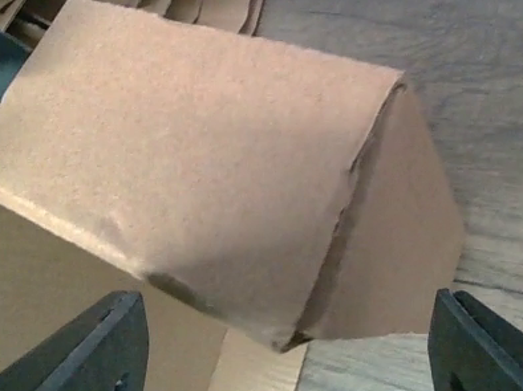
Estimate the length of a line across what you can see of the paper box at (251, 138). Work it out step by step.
Actual span ≈ 5.2 cm
Edge pixels: (172, 294), (298, 47)
Apparent span = √((298 − 172)² + (294 − 47)²) = 277 px
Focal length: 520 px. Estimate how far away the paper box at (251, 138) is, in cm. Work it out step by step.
Distance from the camera = focal length × actual span ÷ apparent span = 520 × 5.2 ÷ 277 = 9.8 cm
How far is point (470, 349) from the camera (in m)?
0.07
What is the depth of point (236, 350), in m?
0.27
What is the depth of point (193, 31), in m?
0.11
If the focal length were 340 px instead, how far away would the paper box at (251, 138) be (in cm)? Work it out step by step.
Distance from the camera = focal length × actual span ÷ apparent span = 340 × 5.2 ÷ 277 = 6.4 cm
